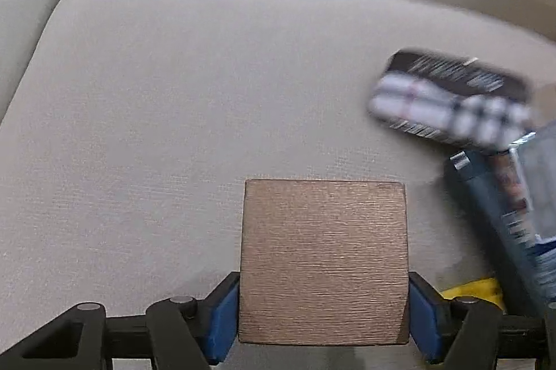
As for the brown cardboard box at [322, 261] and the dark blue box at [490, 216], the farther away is the dark blue box.
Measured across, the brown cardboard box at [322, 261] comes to 5.5 cm.
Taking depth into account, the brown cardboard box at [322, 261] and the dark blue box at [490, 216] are 13.6 cm apart.
